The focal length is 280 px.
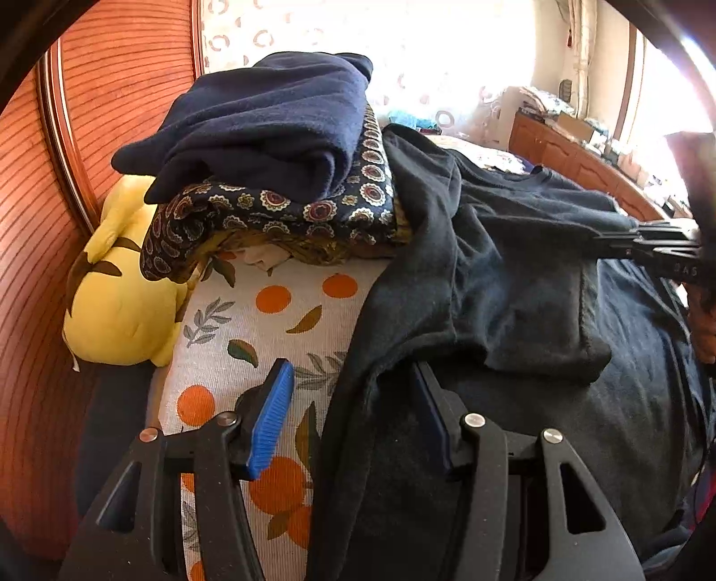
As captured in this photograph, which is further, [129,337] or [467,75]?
[467,75]

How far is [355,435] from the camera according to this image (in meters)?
0.099

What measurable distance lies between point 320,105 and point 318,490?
18.0cm

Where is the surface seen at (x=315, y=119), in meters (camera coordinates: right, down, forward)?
(-0.017, -0.088, 0.112)

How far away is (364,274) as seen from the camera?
16.5 centimetres

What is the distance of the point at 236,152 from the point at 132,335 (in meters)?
0.320

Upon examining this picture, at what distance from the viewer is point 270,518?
0.081m

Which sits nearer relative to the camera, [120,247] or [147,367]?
[120,247]

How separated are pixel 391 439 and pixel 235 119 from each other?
16.8cm

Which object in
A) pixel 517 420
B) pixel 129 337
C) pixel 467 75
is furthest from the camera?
pixel 467 75

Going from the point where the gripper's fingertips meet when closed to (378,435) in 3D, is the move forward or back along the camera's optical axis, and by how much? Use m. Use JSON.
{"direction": "back", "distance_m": 0.025}

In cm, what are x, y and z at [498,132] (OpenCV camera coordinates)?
(109.7, -126.6, 158.3)

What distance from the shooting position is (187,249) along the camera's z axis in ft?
0.468

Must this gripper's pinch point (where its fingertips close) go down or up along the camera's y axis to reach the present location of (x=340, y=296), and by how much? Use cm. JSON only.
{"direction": "up", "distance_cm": 3.8}

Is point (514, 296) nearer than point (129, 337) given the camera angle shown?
Yes

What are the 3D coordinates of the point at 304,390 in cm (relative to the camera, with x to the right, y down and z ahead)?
(-2.1, 3.9, 11.9)

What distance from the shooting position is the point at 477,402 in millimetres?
114

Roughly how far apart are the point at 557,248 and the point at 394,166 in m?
0.140

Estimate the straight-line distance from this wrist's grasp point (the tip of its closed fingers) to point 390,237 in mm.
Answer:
77

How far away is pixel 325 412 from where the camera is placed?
0.113 meters

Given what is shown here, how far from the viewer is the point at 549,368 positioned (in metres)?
0.121

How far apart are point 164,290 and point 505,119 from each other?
2.268m

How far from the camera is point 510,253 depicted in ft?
0.567

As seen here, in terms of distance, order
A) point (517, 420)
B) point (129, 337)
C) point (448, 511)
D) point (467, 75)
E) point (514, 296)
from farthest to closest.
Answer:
point (467, 75), point (129, 337), point (514, 296), point (517, 420), point (448, 511)

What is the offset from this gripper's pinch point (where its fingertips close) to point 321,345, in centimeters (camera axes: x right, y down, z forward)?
(-1.4, -1.4, 0.4)

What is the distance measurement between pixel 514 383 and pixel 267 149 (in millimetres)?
166

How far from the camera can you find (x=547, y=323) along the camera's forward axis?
137 millimetres
